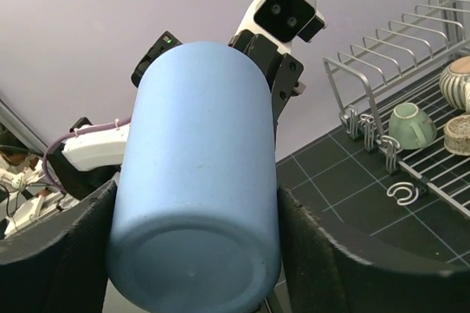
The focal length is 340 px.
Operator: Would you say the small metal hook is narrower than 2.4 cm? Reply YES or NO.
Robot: NO
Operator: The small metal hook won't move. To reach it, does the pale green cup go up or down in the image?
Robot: down
